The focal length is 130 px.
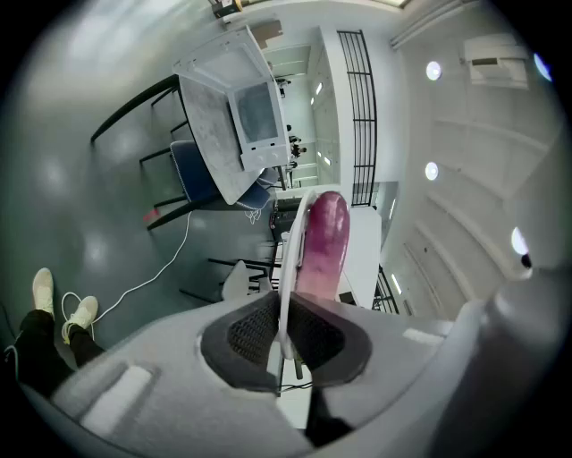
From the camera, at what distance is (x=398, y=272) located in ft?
17.126

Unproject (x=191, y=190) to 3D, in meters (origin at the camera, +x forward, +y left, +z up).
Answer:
(0.658, 0.520, 0.217)

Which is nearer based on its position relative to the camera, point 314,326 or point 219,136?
point 314,326

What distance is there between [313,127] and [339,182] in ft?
9.386

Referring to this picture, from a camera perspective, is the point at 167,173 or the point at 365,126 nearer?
the point at 167,173

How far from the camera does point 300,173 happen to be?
6.085m

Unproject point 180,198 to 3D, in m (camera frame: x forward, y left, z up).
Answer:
(0.699, 0.632, 0.187)

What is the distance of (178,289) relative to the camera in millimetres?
896

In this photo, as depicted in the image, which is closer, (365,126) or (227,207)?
(227,207)

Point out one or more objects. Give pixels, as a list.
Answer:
- eggplant (323, 239)

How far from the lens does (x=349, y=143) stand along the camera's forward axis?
362.2cm

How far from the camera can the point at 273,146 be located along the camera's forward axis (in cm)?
61.2

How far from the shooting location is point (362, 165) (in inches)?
159.25

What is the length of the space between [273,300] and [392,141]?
18.460 feet

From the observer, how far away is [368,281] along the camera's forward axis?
281.7 cm

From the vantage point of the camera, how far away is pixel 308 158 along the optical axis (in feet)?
19.093

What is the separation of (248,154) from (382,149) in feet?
16.663

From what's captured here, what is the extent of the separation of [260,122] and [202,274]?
1.371m
